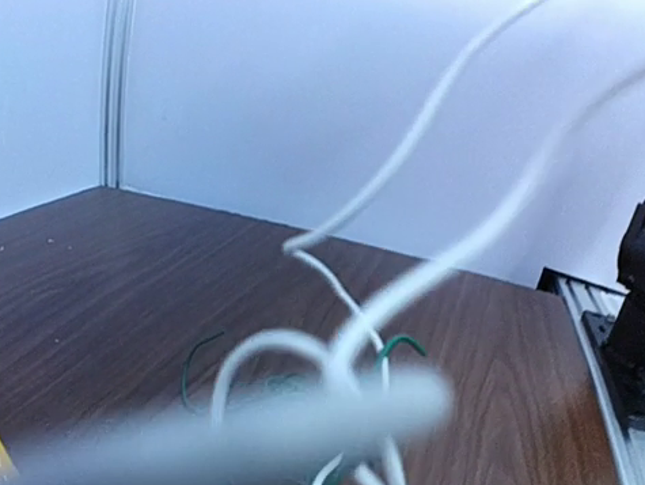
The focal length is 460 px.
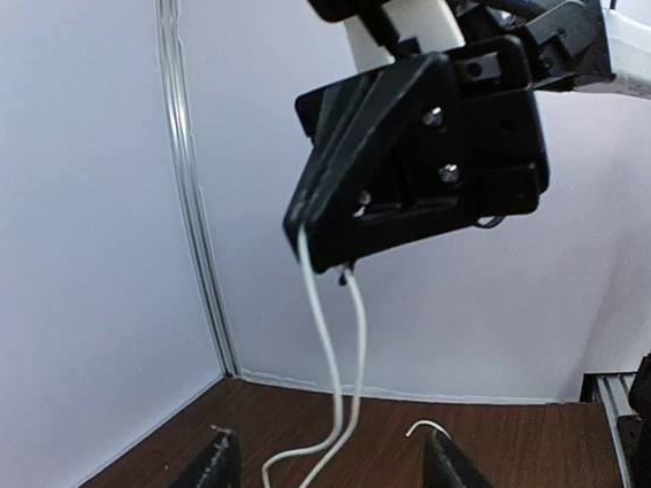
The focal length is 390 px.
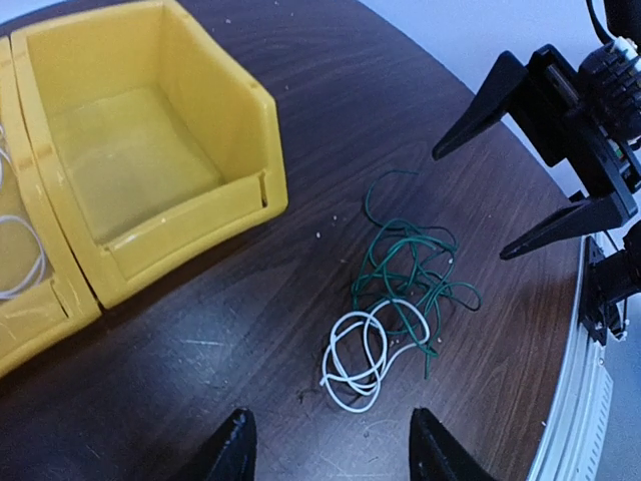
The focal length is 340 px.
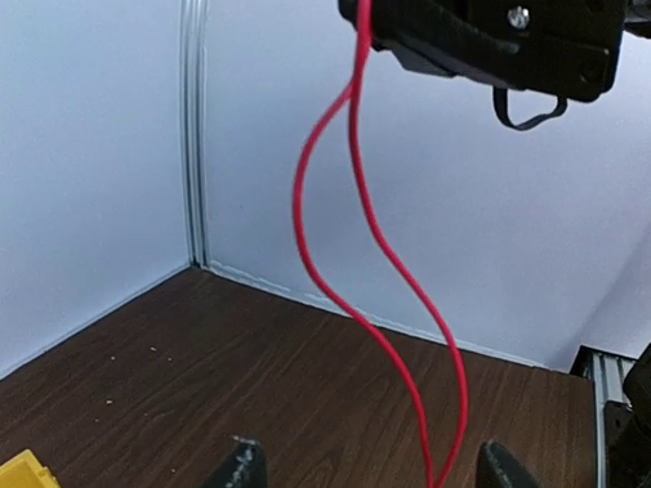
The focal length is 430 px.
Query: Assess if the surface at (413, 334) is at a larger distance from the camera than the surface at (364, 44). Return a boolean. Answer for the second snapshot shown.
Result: True
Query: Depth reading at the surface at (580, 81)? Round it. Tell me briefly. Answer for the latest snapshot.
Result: The depth of the surface at (580, 81) is 0.12 metres.
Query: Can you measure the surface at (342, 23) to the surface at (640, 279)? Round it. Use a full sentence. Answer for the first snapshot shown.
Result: The straight-line distance between the surface at (342, 23) and the surface at (640, 279) is 0.47 metres.
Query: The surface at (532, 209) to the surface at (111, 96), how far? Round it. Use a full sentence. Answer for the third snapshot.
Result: Taking depth into account, the surface at (532, 209) and the surface at (111, 96) are 0.49 metres apart.
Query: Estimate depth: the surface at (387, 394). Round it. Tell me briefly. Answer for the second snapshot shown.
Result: The surface at (387, 394) sits 0.63 metres from the camera.
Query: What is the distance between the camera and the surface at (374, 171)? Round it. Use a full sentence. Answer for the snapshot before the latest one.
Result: Seen from the camera, the surface at (374, 171) lies at a depth of 0.29 metres.
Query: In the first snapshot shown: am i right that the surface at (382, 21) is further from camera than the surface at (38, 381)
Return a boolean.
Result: True
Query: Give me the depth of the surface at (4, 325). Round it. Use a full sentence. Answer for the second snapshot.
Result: The distance from the camera to the surface at (4, 325) comes out to 0.40 metres.
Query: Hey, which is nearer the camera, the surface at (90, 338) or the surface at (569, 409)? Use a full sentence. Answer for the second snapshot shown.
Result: Weighing the surface at (90, 338) against the surface at (569, 409) for camera distance, the nearer is the surface at (569, 409).
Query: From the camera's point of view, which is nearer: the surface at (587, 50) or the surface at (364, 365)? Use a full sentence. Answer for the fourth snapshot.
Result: Between the surface at (364, 365) and the surface at (587, 50), the nearer to the camera turns out to be the surface at (587, 50).
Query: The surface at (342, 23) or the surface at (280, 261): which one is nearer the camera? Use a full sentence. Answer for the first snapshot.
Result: Measured from the camera, the closer of the surface at (342, 23) and the surface at (280, 261) is the surface at (280, 261).
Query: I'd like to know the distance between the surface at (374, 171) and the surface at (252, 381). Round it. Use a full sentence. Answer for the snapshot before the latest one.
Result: The 3D distance between the surface at (374, 171) and the surface at (252, 381) comes to 0.20 metres.
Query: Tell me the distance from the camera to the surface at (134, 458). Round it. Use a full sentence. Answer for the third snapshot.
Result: The estimated depth of the surface at (134, 458) from the camera is 0.13 metres.
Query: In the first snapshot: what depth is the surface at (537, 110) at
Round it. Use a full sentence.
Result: Seen from the camera, the surface at (537, 110) lies at a depth of 0.52 metres.
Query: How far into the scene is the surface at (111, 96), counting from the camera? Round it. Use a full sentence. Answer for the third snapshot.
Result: The camera sees the surface at (111, 96) at a depth of 0.21 metres.
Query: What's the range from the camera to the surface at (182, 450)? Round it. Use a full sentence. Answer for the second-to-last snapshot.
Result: The distance between the lens and the surface at (182, 450) is 0.14 metres.
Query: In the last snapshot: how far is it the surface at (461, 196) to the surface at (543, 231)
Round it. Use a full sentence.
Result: As the crow flies, the surface at (461, 196) to the surface at (543, 231) is 0.12 metres.
